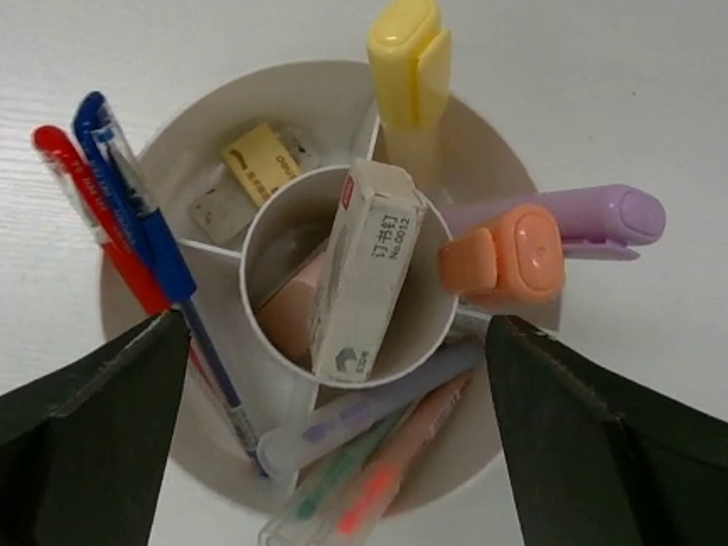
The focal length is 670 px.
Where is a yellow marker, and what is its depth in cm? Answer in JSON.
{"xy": [408, 39], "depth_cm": 16.6}
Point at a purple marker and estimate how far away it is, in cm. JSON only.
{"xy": [610, 219], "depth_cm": 16.4}
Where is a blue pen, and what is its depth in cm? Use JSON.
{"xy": [100, 137], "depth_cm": 17.7}
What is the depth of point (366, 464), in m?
0.212
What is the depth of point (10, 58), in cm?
30.0
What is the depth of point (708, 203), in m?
0.333
